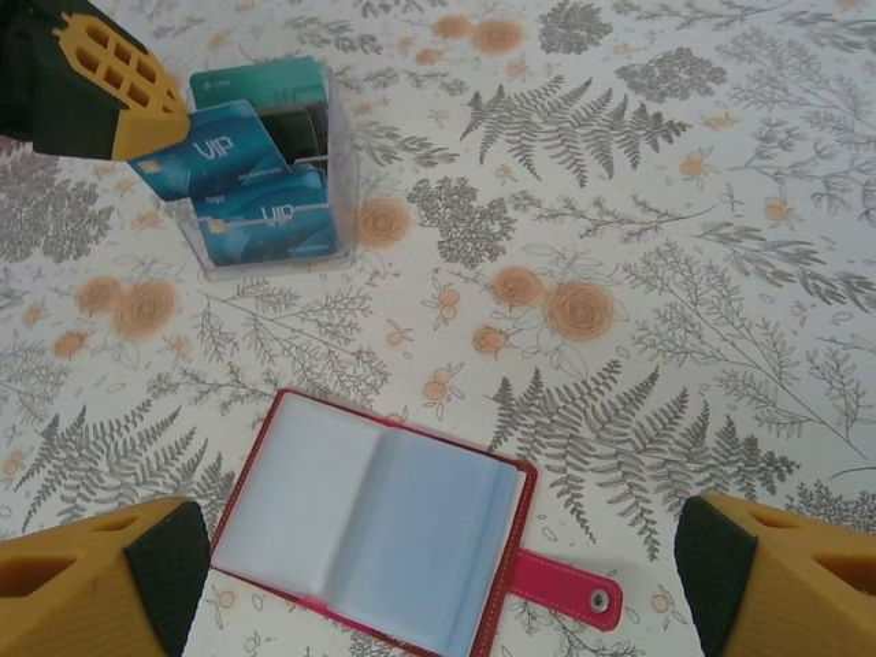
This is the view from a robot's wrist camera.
camera-to-blue card @ (229, 153) distance: 30.6 cm
the teal credit card @ (281, 81) camera distance: 35.1 cm
the blue card @ (229, 153) width: 7.8 cm
distance between the blue card @ (229, 153) and the teal credit card @ (281, 81): 7.8 cm
